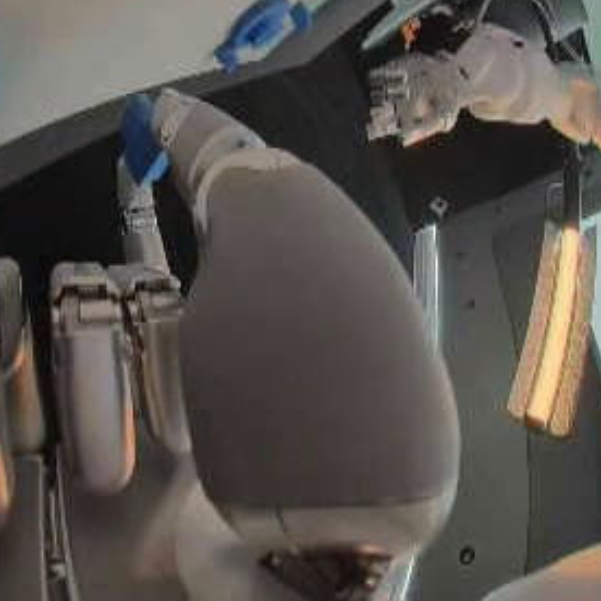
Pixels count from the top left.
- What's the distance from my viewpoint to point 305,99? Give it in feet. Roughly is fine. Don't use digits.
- Four feet
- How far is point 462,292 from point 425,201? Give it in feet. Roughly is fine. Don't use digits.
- Three feet
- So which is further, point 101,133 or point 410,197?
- Point 410,197
